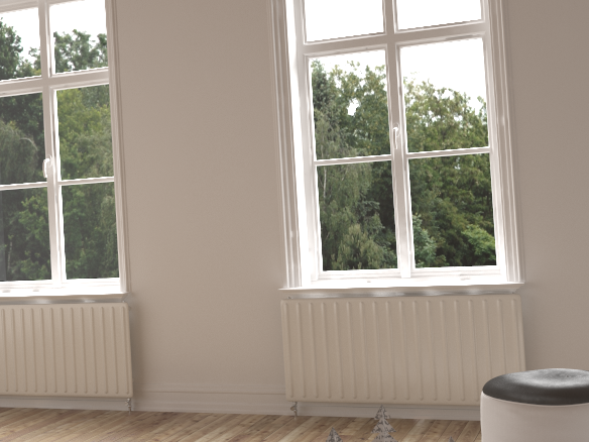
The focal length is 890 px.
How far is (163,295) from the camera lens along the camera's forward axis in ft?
16.4

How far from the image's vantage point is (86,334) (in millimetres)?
5097

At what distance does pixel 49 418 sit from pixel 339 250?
6.10 feet

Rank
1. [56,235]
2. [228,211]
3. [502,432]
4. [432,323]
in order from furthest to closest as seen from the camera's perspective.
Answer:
[56,235] → [228,211] → [432,323] → [502,432]

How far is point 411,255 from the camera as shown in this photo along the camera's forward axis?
4723 millimetres

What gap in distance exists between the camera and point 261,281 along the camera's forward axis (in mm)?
4806

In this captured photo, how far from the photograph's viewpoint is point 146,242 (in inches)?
198

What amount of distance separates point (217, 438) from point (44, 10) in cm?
283

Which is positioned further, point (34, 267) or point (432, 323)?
point (34, 267)

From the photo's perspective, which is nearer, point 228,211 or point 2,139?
point 228,211

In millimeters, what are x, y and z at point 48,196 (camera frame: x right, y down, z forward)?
(-1507, -152, 5453)

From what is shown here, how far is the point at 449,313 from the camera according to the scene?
4.40 meters

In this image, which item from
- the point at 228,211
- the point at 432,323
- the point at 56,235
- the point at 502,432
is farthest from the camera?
the point at 56,235

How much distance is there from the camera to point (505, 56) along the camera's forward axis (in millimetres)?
4329

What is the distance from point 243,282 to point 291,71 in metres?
1.17

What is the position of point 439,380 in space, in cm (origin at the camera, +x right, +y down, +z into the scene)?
(71, 78, 442)

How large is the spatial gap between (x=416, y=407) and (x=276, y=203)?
4.14 ft

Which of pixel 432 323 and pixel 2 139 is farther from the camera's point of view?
pixel 2 139

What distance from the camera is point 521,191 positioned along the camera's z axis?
4.34 metres

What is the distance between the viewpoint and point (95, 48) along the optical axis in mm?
5354

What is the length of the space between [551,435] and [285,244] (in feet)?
6.73

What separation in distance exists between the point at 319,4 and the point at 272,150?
0.86 metres

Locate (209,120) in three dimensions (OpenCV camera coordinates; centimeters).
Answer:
(-47, -55, 488)
